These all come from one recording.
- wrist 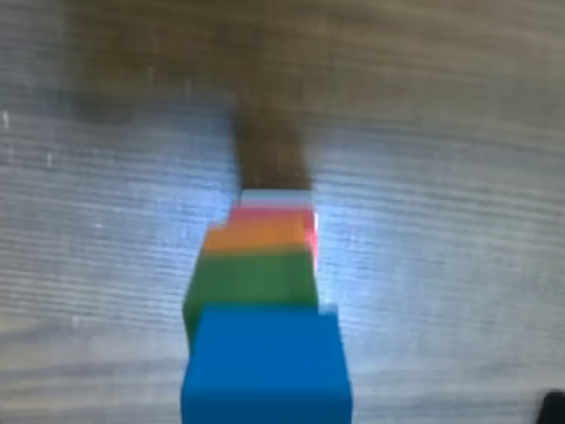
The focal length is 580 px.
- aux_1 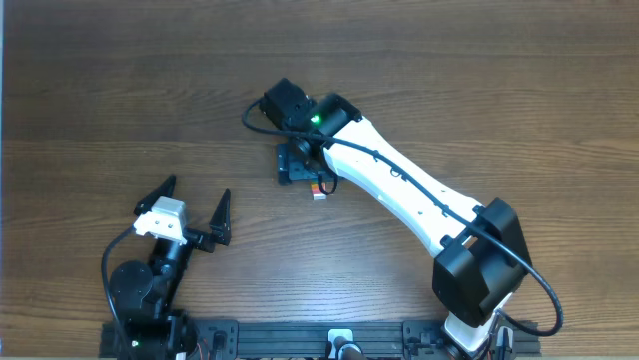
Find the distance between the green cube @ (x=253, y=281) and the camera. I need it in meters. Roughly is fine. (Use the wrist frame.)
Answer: about 0.13 meters
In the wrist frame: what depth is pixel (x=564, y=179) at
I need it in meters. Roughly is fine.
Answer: about 0.21 meters
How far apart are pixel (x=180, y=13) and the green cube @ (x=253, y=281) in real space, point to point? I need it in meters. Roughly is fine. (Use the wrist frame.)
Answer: about 0.10 meters
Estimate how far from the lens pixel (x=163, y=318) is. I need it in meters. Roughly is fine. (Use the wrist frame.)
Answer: about 0.22 meters
